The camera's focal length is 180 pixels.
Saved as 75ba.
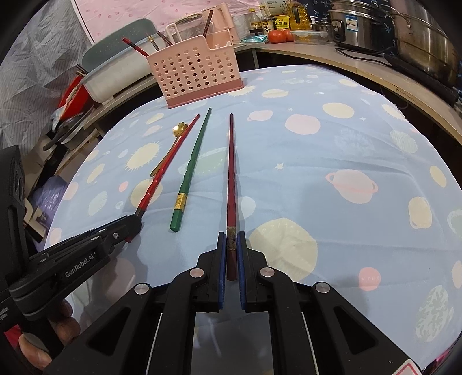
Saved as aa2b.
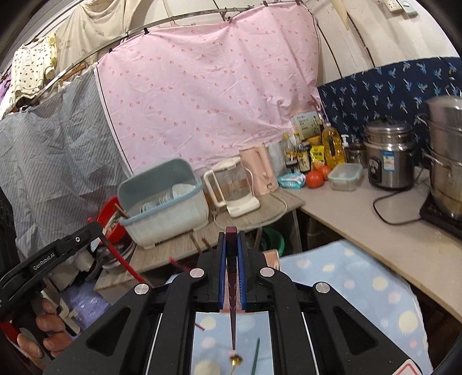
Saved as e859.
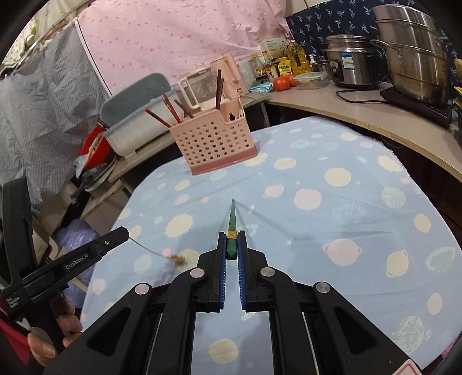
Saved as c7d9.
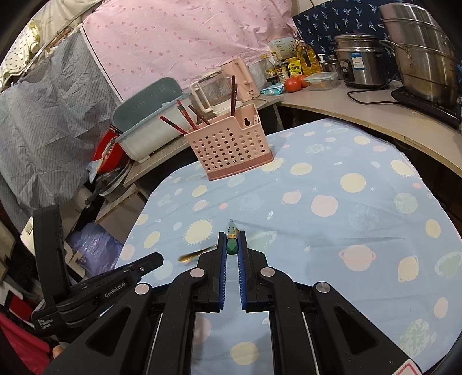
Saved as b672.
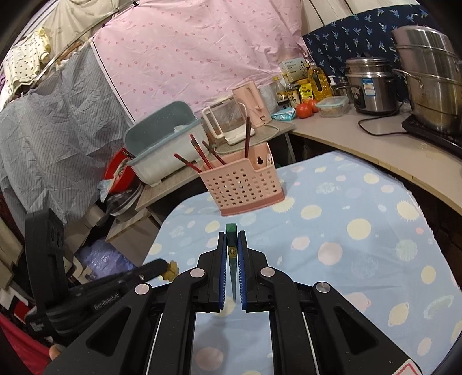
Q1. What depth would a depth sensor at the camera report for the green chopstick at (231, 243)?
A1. about 11.8 centimetres

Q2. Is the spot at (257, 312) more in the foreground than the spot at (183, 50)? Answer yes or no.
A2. yes

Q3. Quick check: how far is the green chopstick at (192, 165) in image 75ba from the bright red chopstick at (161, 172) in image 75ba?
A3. about 4.2 centimetres

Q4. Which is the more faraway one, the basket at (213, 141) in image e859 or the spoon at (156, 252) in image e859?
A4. the basket

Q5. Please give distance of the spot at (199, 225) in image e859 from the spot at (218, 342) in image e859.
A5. about 20.6 centimetres

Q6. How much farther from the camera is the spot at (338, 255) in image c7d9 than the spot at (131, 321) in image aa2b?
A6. 15.6 centimetres

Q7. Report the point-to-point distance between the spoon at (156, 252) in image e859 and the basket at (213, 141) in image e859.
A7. about 27.8 centimetres

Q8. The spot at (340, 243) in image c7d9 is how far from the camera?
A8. about 21.0 centimetres

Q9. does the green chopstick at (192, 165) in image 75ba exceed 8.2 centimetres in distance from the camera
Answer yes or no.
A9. yes

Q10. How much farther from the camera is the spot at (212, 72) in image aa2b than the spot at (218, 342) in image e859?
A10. 65.5 centimetres

